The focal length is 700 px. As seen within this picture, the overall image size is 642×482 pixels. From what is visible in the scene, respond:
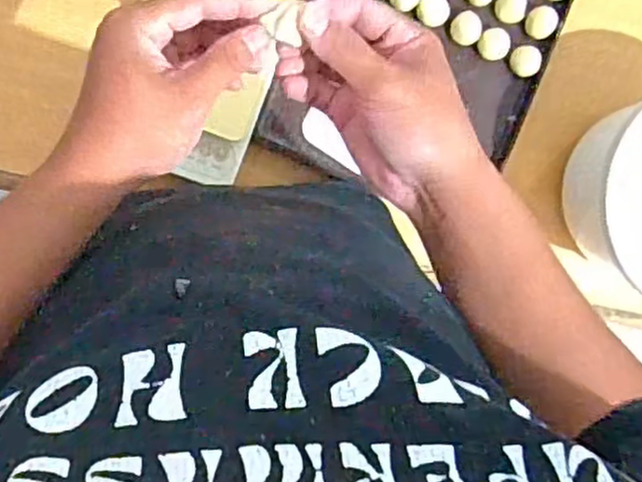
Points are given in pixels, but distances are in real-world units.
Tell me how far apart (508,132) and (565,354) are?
374 millimetres

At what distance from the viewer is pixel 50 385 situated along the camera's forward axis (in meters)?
0.25

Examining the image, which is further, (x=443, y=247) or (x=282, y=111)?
(x=282, y=111)

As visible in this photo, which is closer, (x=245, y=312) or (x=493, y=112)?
(x=245, y=312)

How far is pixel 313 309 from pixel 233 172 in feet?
1.23

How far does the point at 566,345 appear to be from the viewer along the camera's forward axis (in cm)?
39.0

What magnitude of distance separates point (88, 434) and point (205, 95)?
200 millimetres

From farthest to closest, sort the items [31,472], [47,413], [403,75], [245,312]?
1. [403,75]
2. [245,312]
3. [47,413]
4. [31,472]

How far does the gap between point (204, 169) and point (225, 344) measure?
384mm

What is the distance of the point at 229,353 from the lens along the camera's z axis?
0.27 m

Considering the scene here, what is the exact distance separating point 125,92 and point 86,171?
0.04 metres

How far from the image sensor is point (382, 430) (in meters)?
0.25

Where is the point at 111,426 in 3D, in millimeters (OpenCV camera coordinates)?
(-72, 63, 235)

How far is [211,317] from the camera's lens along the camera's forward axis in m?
0.28

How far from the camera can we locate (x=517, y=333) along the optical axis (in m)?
0.39

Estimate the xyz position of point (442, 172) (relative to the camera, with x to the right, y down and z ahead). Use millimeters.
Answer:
(67, -39, 396)

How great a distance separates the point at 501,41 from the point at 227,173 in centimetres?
30.1

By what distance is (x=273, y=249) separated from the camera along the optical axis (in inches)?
13.05

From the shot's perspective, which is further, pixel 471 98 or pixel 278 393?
pixel 471 98

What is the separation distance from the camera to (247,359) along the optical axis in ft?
0.87

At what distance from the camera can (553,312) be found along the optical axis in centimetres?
39.4

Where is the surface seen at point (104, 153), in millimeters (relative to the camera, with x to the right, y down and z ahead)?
(-113, -46, 353)

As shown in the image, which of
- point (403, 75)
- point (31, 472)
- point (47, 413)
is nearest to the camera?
point (31, 472)
